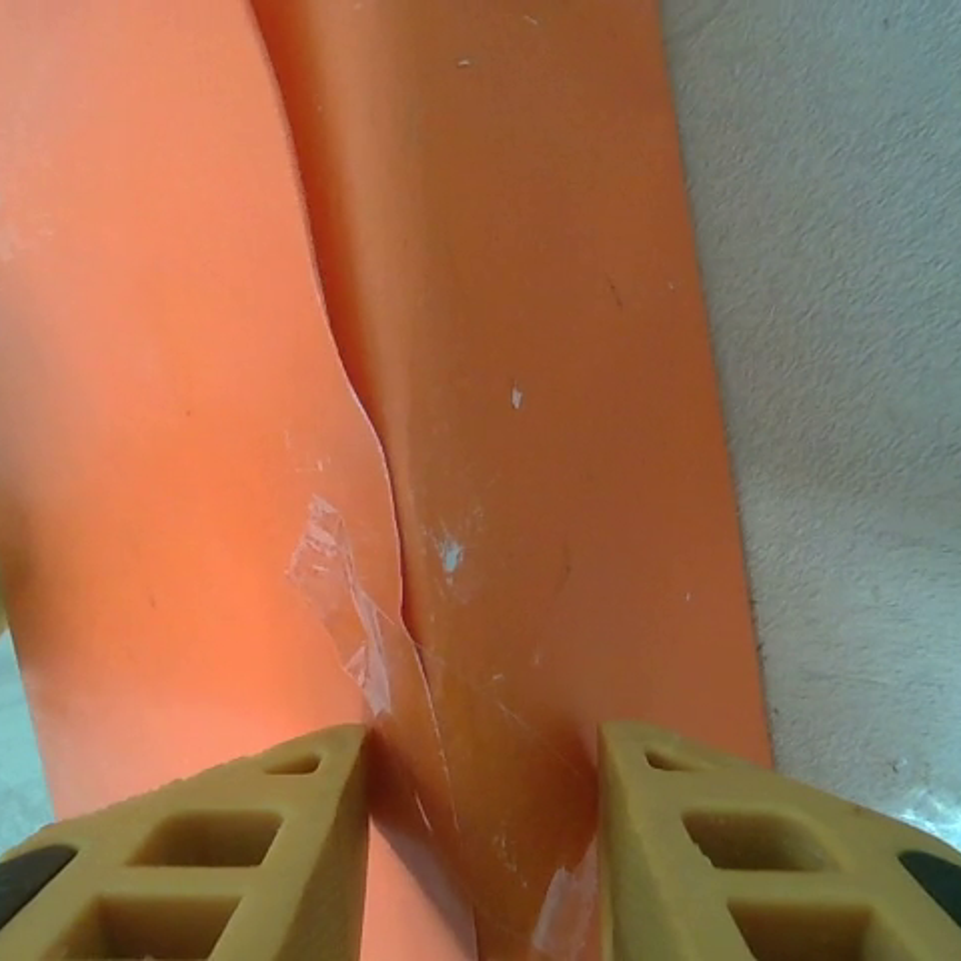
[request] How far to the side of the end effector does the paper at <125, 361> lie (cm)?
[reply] left: 5.6 centimetres
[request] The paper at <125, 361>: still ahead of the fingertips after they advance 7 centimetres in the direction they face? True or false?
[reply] false
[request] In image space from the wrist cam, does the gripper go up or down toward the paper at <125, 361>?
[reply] up
